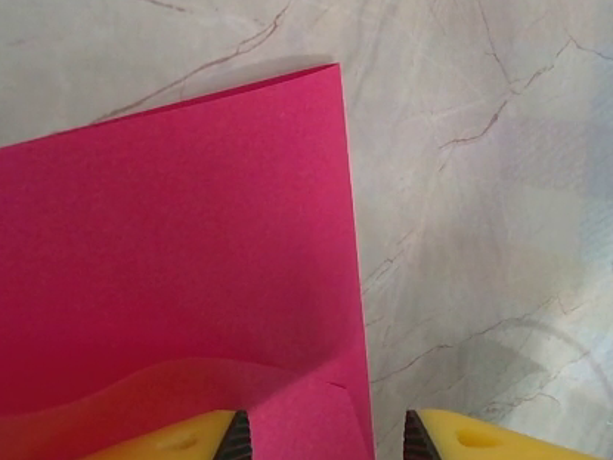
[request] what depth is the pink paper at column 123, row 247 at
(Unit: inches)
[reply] 2.8 inches
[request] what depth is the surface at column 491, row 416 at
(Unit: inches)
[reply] 7.1 inches
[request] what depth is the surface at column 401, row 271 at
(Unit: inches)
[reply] 4.9 inches
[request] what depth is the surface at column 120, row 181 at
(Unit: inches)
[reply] 2.8 inches
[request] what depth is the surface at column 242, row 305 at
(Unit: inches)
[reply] 3.5 inches
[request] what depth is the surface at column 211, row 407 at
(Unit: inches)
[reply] 3.5 inches
